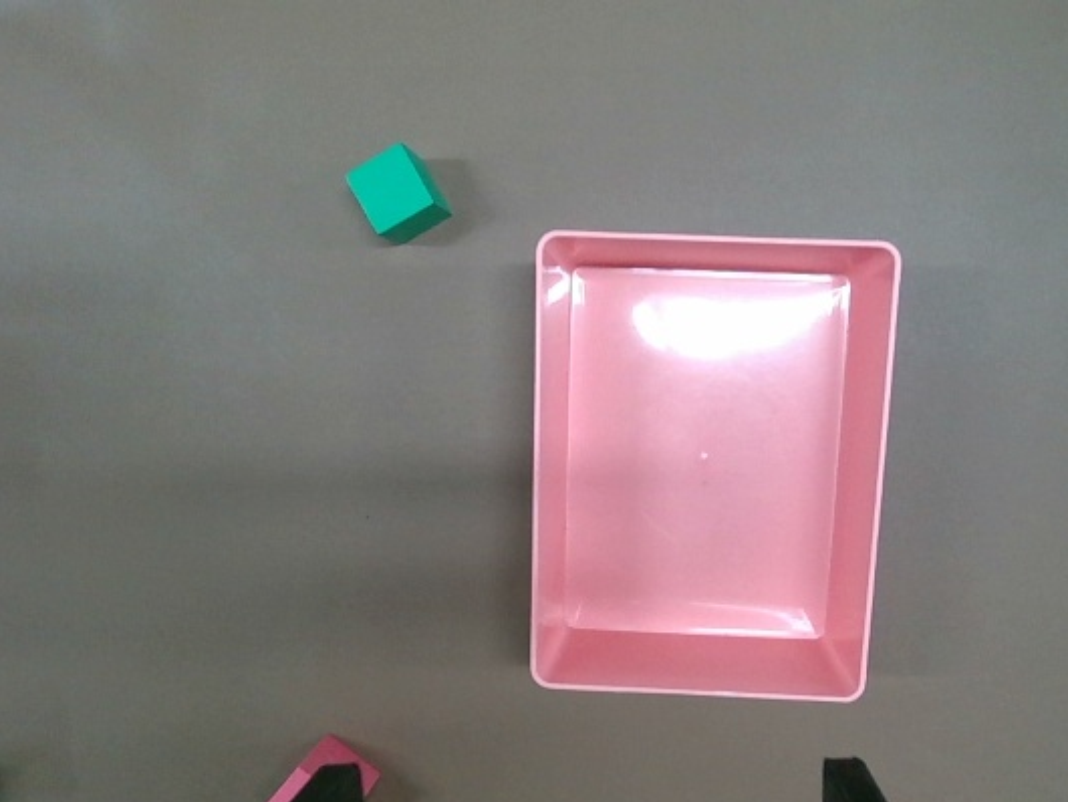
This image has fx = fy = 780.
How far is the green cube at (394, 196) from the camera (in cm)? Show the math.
Actual size ≈ 5.3 cm
Endpoints: (366, 212), (429, 177)
Size in the image = sqrt((429 - 366)^2 + (212 - 177)^2) = 72 px
Distance from the camera = focal length * actual size / size in the image = 780 * 5.3 / 72 = 57.4 cm
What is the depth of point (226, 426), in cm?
64.4
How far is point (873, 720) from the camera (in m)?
0.664
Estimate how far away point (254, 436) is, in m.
0.644
